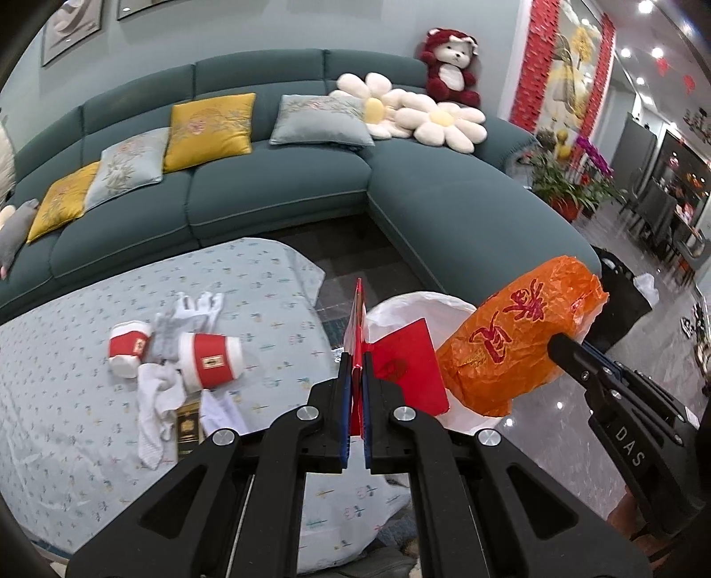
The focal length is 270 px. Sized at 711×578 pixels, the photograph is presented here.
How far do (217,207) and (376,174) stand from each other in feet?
1.936

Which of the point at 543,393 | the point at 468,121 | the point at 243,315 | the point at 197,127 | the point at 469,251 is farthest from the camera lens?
the point at 468,121

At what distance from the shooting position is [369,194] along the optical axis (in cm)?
99.3

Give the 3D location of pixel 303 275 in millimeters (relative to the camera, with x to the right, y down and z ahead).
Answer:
(-119, -29, 612)

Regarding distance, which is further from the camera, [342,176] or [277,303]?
[342,176]

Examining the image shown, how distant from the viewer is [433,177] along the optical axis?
0.904 meters

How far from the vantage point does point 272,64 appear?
1021 mm

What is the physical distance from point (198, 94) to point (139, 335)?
1321 millimetres

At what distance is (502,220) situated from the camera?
75.6 cm

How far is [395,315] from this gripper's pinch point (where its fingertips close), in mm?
302

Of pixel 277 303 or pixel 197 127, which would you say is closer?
pixel 277 303

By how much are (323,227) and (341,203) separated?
0.313 m

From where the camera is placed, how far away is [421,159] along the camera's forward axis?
102.4 centimetres

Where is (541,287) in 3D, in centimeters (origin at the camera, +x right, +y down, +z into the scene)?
(12.8, 0.0, 15.8)

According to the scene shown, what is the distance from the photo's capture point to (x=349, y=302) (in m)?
1.021

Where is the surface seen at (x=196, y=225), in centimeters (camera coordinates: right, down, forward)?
(-54.9, -21.5, 80.5)

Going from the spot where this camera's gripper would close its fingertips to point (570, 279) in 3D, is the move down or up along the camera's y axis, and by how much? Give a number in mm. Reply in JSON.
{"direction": "up", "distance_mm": 41}

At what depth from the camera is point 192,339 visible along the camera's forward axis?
12.34 inches

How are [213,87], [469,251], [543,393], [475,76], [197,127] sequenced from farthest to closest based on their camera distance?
[475,76] → [213,87] → [197,127] → [543,393] → [469,251]

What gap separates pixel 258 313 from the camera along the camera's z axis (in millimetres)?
416

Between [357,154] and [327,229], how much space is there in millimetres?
393

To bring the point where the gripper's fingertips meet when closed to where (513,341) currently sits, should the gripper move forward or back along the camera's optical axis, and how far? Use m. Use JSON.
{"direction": "forward", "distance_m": 0.031}

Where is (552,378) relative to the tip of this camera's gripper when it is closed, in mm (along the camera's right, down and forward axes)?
(137, 28, 17)

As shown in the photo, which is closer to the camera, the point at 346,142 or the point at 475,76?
the point at 346,142

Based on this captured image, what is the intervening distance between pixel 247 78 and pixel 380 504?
1642 mm

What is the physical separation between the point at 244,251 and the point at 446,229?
519 millimetres

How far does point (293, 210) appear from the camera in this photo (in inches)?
37.34
